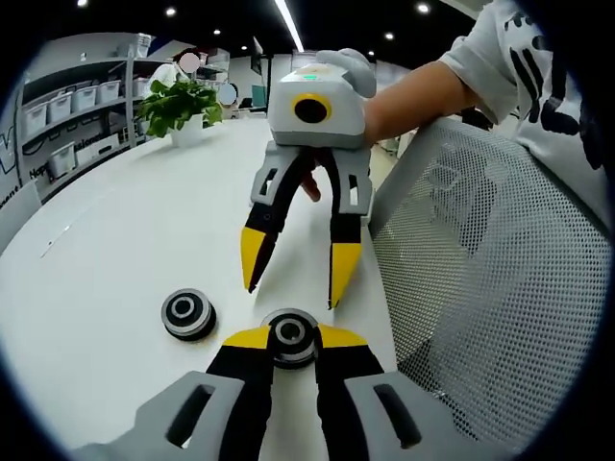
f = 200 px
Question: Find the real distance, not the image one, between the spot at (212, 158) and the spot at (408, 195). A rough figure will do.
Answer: 483 mm

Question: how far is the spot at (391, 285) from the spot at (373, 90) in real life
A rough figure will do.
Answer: 191 mm

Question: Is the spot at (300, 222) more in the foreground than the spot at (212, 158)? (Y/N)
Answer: Y

